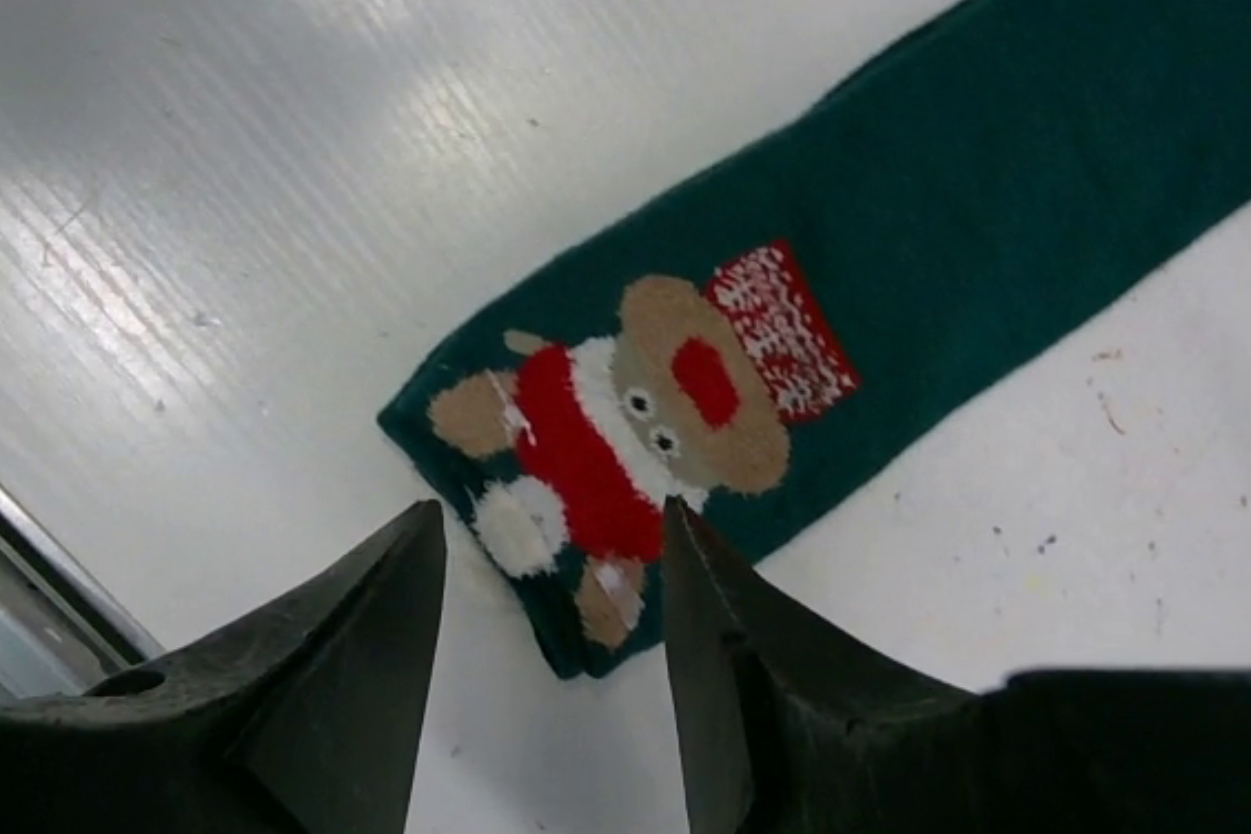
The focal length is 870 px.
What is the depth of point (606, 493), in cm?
19.1
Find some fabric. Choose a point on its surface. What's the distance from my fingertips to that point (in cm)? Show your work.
Where the fingertips would meet: pixel (548, 525), depth ≈ 14.9 cm
Fabric: pixel (735, 353), depth ≈ 19.9 cm
Forward = object depth - fingertip depth = 19.9 - 14.9 = 5.0 cm
Right of the fingertips ≈ 4.1 cm
Down from the fingertips ≈ -3.3 cm
Straight-line distance = √(forward² + right² + down²) = √(5.0² + 4.1² + (-3.3)²) = 7.3 cm
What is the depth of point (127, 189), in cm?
17.9
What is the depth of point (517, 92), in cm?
19.2
